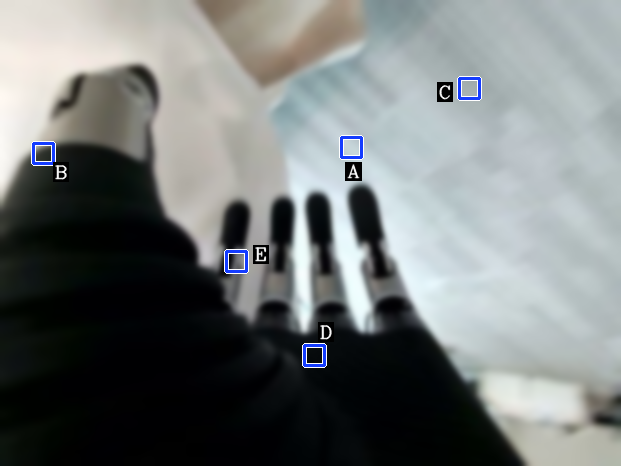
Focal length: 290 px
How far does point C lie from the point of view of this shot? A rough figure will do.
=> 27 in
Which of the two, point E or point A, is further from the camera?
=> point A
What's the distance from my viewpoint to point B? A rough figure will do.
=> 3 in
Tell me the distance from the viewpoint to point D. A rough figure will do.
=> 3 in
